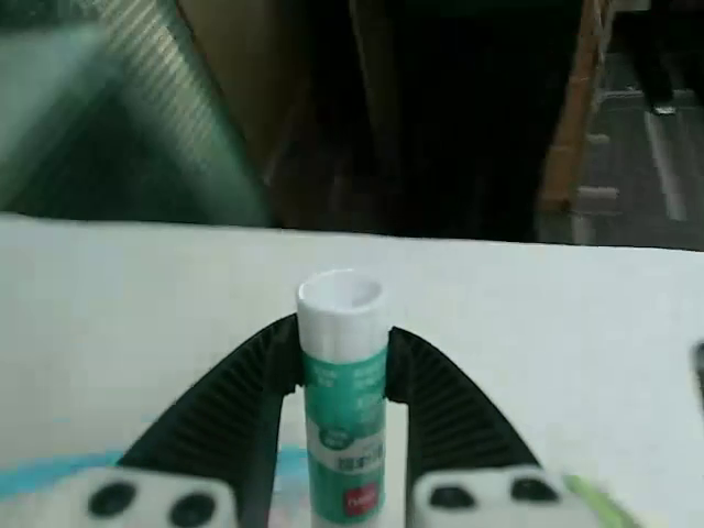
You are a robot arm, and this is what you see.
depth at pixel (471, 407):
4 in
d(pixel (215, 325), pixel (332, 304)):
15 in
depth to pixel (215, 325):
18 in
depth reading for pixel (333, 488):
5 in
depth reading for pixel (332, 304):
5 in
pixel (602, 358) z-depth:
15 in
pixel (520, 457) depth (from camera):
3 in
spatial distance pixel (333, 488) to pixel (602, 358):
12 in
